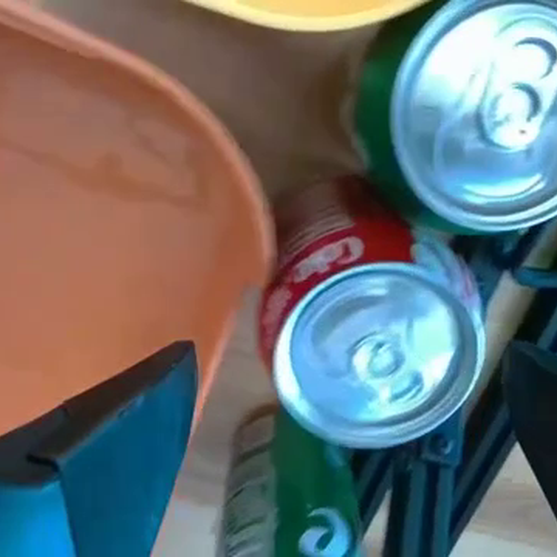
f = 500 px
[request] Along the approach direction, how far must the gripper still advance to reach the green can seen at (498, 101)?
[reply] 1.0 inches.
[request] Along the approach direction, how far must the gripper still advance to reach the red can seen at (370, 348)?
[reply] 1.0 inches.
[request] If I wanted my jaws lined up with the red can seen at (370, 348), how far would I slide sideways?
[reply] Right 0.2 inches.
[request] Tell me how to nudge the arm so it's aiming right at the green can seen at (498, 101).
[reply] Right 1.3 inches, then up 2.1 inches.
